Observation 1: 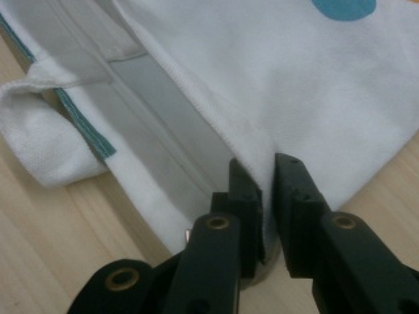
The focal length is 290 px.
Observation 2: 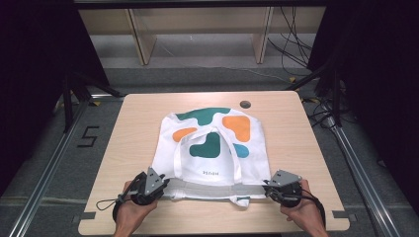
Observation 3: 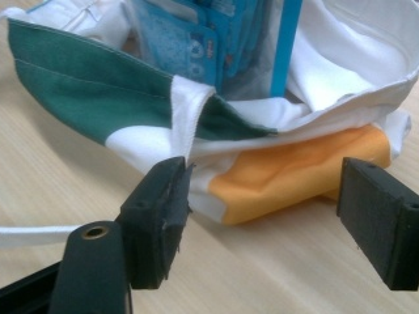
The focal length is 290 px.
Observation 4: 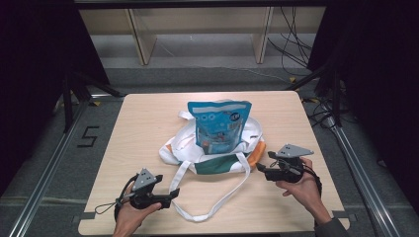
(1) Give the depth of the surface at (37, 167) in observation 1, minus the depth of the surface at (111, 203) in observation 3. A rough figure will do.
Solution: -94mm
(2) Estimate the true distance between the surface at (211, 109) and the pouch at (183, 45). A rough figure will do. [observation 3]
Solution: approx. 68mm
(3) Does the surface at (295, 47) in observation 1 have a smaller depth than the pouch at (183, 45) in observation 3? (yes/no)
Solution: yes
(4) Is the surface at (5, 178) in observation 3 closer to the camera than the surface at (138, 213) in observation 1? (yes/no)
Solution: no
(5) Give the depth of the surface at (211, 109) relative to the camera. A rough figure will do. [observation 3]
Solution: approx. 163mm
